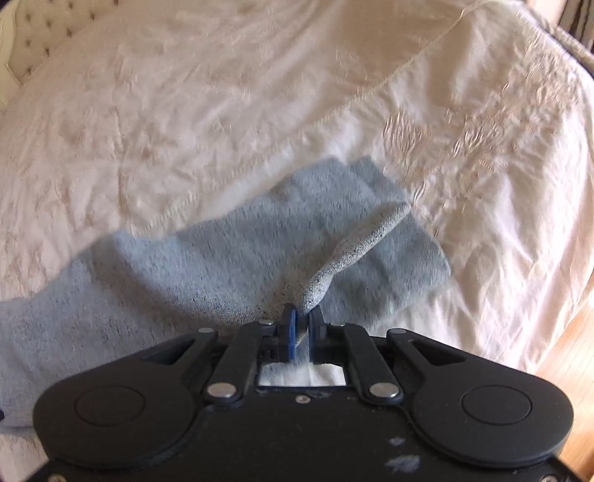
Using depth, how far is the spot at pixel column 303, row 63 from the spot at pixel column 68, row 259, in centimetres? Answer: 40.6cm
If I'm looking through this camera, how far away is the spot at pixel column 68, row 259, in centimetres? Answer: 24.6cm
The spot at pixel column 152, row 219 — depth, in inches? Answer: 9.6in
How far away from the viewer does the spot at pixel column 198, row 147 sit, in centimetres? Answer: 28.1cm
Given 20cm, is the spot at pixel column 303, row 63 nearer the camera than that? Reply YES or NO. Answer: NO
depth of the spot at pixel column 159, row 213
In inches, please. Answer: 9.6in
